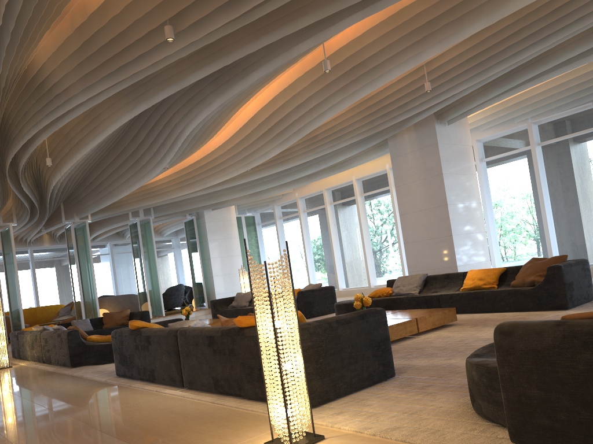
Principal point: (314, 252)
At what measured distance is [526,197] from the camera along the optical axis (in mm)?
11746

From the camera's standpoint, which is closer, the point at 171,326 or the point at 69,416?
the point at 69,416

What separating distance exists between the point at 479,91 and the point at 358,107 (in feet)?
7.20

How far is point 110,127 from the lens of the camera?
7873mm

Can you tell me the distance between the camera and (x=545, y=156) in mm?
11340

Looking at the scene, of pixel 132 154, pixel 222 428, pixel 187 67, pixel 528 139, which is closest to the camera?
pixel 222 428

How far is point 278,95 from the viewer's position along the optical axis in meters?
8.79

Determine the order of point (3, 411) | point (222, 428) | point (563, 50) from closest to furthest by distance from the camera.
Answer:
point (222, 428) < point (3, 411) < point (563, 50)

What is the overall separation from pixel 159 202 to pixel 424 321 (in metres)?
10.9

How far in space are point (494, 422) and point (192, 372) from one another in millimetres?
2892

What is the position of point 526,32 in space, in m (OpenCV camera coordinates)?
(2.85, -2.95, 6.90)

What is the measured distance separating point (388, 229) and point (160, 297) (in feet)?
24.9

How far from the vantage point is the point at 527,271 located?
282 inches

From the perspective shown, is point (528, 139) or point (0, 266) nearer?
point (528, 139)

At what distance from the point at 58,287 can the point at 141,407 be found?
19250 mm

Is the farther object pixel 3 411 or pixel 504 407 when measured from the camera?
pixel 3 411

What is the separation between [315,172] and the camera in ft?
47.1

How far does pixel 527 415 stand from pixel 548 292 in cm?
469

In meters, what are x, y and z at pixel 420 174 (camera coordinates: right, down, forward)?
(2.20, -1.60, 10.66)

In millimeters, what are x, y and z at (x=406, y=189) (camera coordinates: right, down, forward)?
(1963, -1332, 10965)

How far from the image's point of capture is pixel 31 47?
5.64 metres

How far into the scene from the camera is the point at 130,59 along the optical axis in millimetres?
5752

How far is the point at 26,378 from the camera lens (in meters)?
7.53
